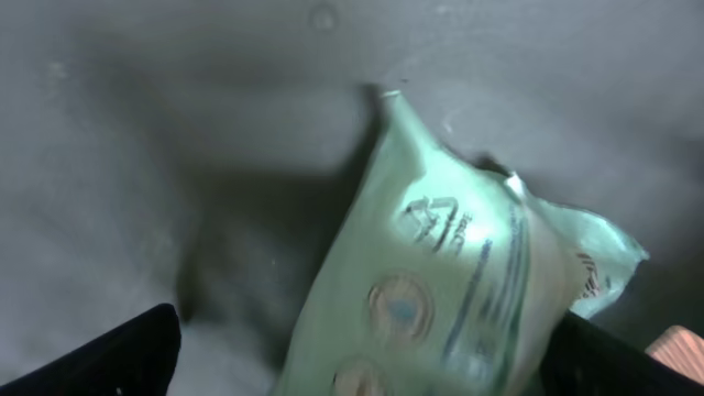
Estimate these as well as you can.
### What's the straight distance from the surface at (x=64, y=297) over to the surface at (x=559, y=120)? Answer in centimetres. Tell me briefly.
The distance is about 15.4 cm.

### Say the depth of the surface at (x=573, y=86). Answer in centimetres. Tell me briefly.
The camera is 10.4 cm from the surface at (x=573, y=86).

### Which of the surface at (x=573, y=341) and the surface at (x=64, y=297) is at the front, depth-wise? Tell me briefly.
The surface at (x=573, y=341), by the look of it.

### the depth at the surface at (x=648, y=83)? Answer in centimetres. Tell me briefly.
11.0 cm or so.

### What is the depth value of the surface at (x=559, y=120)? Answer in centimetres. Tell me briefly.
Somewhere near 10.5 cm.

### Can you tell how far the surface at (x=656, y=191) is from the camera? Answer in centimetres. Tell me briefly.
I'd estimate 12.3 cm.

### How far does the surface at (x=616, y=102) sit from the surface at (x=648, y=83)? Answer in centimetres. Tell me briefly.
Roughly 1.3 cm in a straight line.

